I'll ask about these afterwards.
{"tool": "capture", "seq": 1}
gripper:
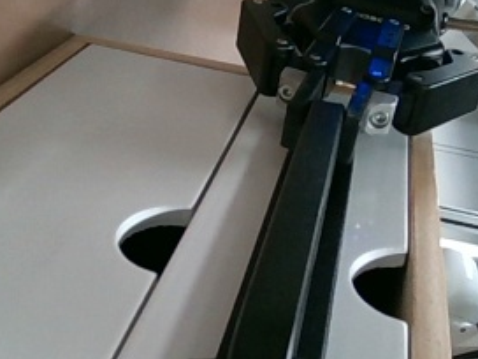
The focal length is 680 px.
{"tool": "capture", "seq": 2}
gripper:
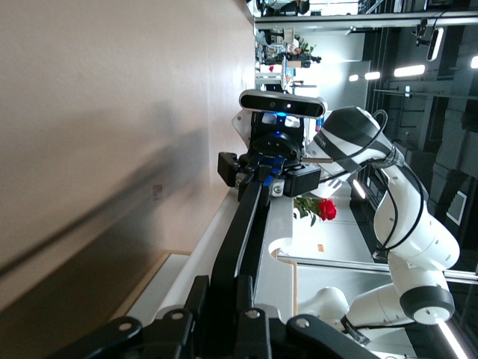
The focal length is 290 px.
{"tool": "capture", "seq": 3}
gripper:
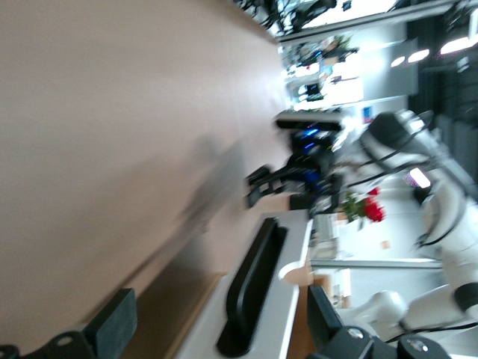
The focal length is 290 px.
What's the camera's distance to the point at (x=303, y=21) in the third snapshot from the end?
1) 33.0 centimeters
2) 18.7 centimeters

1

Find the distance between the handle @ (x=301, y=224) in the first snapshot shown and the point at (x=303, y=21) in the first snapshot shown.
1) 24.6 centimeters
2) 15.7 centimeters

2

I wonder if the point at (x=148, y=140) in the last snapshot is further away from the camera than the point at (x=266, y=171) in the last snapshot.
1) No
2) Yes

1

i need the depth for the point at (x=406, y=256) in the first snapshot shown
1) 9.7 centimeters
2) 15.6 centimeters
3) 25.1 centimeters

3

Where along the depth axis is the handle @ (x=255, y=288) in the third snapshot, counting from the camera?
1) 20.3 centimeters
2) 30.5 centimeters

2

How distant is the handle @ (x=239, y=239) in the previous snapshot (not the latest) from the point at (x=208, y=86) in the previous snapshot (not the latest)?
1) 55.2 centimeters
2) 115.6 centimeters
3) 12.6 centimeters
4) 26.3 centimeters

1

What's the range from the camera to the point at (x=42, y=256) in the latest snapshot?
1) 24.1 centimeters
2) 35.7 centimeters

1

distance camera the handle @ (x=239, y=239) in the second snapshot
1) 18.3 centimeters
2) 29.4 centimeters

1

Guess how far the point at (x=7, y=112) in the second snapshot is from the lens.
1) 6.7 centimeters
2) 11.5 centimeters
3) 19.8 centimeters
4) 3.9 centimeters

3

